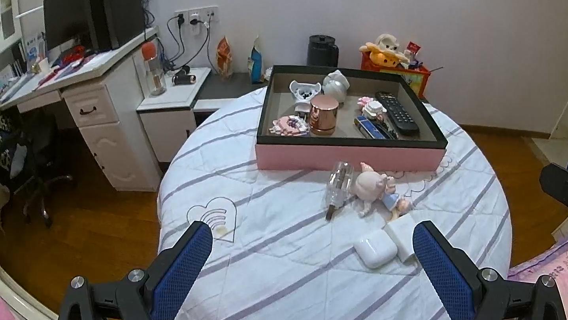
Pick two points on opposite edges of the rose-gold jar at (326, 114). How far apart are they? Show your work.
Physical size ≈ 4.3 cm
Edge pixels: (309, 113), (337, 116)
Apparent size = √((337 − 309)² + (116 − 113)²) = 28 px
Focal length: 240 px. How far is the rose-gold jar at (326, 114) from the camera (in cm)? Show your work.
Depth = focal length × physical size ÷ apparent size = 240 × 4.3 ÷ 28 = 36.9 cm
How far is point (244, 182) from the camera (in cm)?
32.2
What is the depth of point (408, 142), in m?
0.324
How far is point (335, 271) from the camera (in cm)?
24.0
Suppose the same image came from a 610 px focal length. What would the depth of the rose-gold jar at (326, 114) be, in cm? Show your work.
Depth = focal length × physical size ÷ apparent size = 610 × 4.3 ÷ 28 = 93.7 cm
